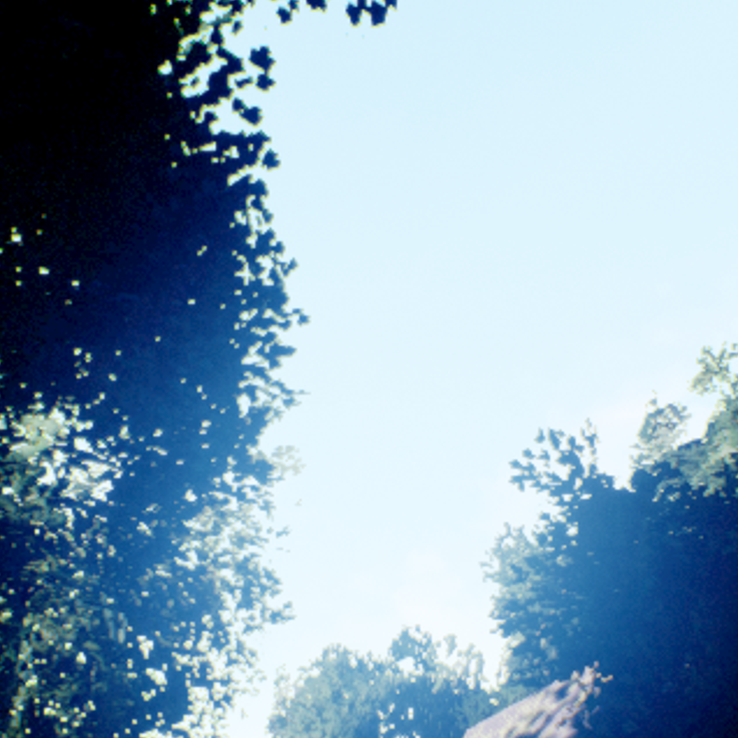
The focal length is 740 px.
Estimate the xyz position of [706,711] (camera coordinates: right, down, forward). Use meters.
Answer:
(3.83, 3.86, 7.65)

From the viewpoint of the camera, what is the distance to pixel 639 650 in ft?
28.5

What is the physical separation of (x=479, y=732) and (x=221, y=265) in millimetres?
33846

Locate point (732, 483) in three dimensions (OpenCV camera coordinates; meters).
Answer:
(4.87, 1.55, 9.53)

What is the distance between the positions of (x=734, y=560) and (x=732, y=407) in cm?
5972

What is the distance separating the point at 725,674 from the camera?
7717mm

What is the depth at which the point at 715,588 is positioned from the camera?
836 centimetres

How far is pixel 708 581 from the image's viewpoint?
8708mm

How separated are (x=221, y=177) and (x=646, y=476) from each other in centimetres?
777

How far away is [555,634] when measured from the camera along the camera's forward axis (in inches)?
378

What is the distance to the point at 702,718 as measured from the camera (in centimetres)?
712

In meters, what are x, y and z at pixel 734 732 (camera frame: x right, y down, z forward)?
(4.04, 3.99, 7.40)

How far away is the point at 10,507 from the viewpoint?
58.0ft

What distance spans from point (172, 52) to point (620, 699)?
12451 mm

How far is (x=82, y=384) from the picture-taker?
14247 mm

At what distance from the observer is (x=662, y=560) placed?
9284mm
